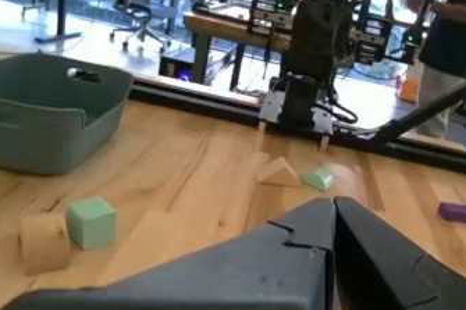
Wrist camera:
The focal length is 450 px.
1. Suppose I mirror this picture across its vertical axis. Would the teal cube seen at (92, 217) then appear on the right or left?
right
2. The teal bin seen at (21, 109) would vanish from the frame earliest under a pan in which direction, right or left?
right
